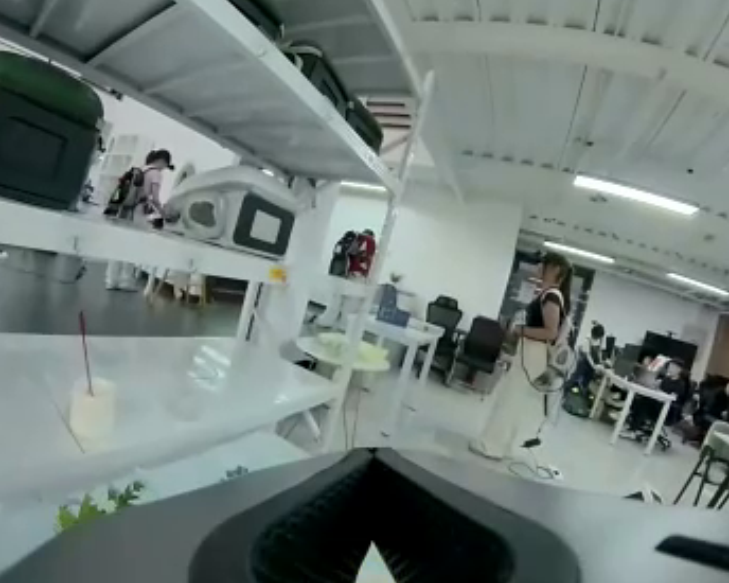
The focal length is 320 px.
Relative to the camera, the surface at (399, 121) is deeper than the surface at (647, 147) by 6.8 ft.
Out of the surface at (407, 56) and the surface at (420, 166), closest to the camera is the surface at (407, 56).
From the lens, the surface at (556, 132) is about 8.6 ft away.
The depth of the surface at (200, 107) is 2.9 ft.
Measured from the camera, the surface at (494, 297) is 14.9 ft away.
